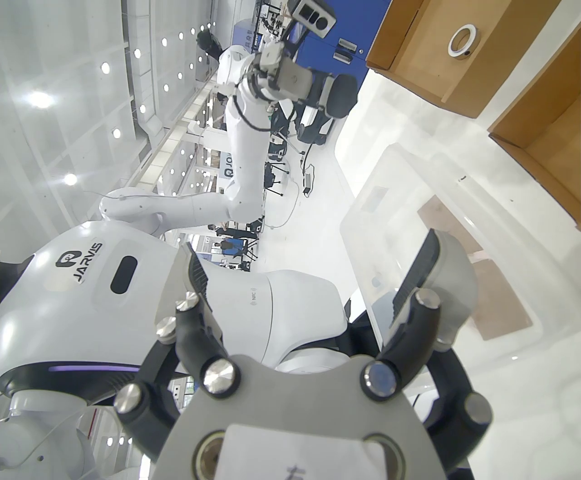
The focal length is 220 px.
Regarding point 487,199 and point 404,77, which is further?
point 404,77

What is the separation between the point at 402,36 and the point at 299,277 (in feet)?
1.972

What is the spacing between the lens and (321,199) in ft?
7.659

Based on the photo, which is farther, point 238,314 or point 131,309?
point 238,314

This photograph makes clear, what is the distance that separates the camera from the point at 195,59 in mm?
5390

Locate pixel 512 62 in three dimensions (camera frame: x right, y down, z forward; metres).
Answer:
(0.275, -0.216, 0.252)

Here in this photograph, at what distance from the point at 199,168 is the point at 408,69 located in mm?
5311

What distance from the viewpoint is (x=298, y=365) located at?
1.487 feet

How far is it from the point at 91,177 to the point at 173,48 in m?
3.435

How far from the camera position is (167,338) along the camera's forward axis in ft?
0.263

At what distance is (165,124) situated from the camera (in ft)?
16.654

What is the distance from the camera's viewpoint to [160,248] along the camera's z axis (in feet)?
1.365

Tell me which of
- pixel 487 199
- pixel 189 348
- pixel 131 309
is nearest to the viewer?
pixel 189 348

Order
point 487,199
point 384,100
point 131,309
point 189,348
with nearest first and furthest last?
point 189,348, point 487,199, point 131,309, point 384,100

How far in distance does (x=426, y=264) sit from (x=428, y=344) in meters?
0.030

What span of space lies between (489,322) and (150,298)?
484 millimetres

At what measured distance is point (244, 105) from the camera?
1.252ft

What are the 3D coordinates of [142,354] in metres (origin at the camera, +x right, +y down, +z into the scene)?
(-0.234, 0.186, 0.309)

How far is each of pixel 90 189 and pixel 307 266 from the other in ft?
14.442

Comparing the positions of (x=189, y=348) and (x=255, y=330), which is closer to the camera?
(x=189, y=348)

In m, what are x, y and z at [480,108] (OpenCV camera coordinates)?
(0.259, -0.174, 0.295)

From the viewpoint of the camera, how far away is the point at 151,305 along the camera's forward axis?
0.337 metres

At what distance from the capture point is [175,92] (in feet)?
16.971
